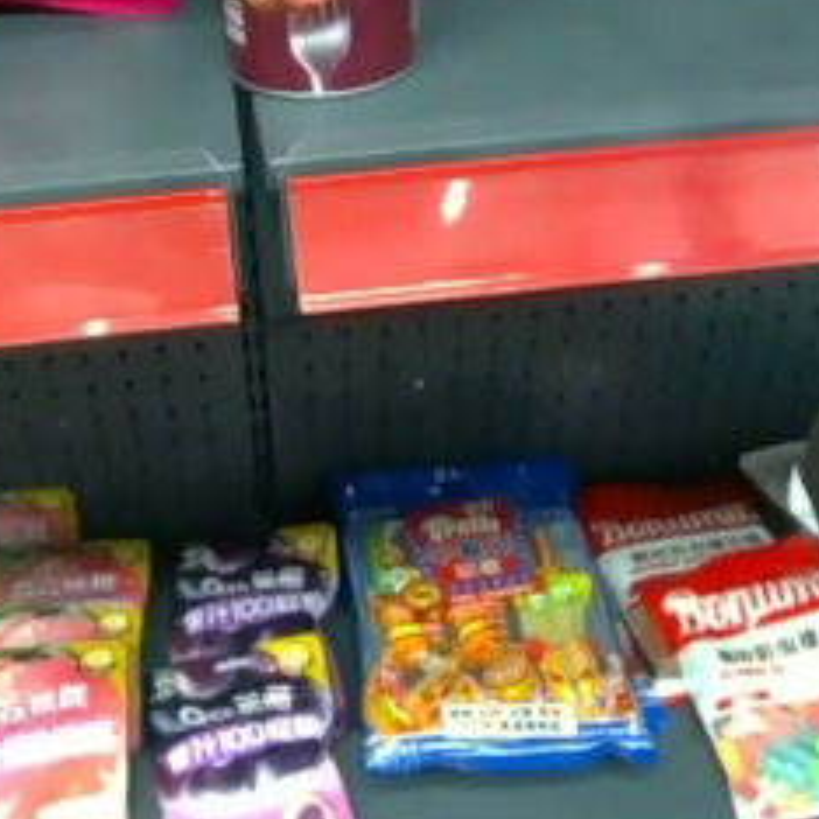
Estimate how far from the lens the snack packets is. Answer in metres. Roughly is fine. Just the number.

0.69

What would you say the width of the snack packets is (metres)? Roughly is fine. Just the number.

0.15

